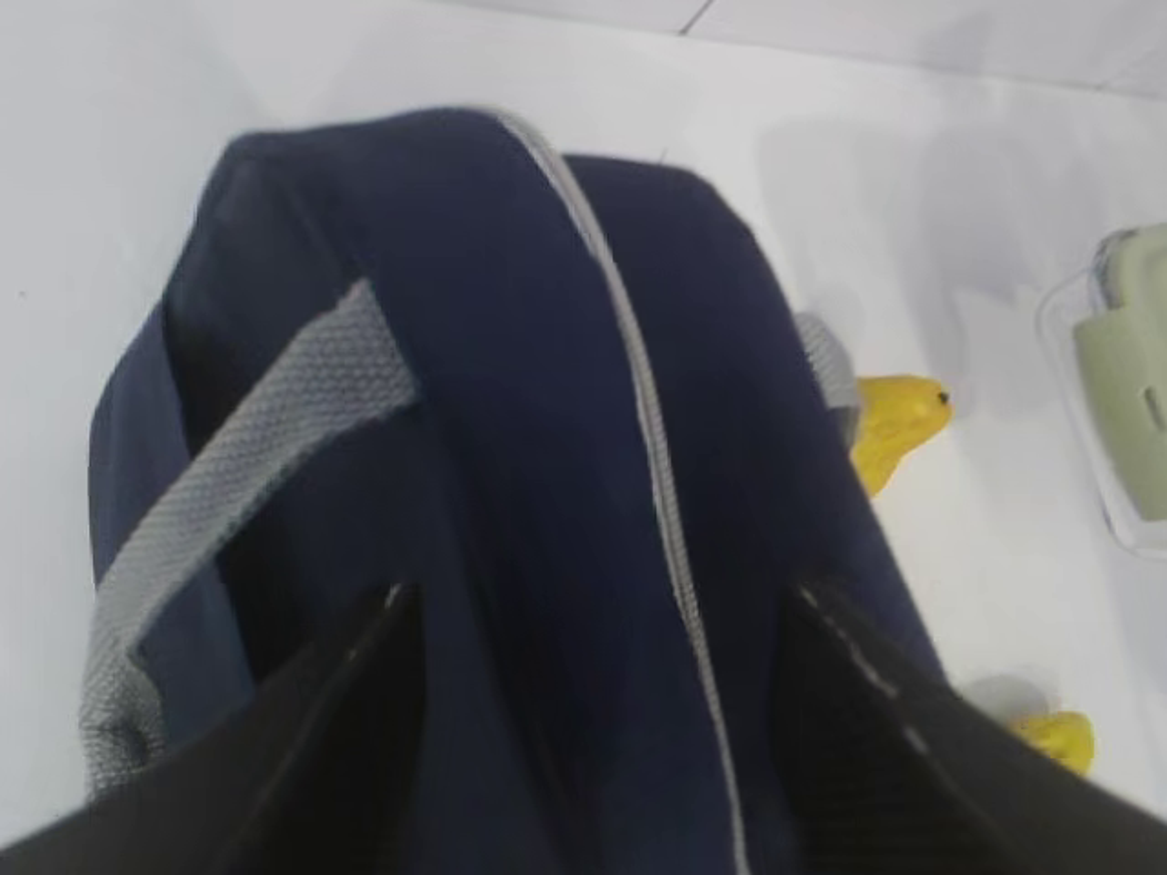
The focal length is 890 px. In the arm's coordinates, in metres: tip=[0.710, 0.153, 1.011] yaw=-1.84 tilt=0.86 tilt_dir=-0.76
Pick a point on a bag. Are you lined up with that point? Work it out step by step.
Bag: pixel (367, 627)
Where the gripper would land if lowered straight down: (298, 715)
Error right in the picture ≈ -0.035 m, after correcting for the viewing angle (in raw pixels, the point is right of the landing spot)
Error up in the picture ≈ 0.003 m
Picture right, in the arm's axes = (cos(yaw), sin(yaw)) = (cos(-1.84), sin(-1.84)) = (-0.266, -0.964)
Picture up, in the arm's axes = (-sin(yaw), cos(yaw)) = (0.964, -0.266)
Move = error right × picture right + error up × picture up = -0.035 × (-0.266, -0.964) + 0.003 × (0.964, -0.266) = (0.012, 0.033) m
New position = tip + move = (0.710, 0.153) + (0.012, 0.033) = (0.722, 0.186) m
Length of the move = √(0.012² + 0.033²) = 0.035 m
Lined up (within 0.02 m)? 0.035 ≥ 0.02, so no
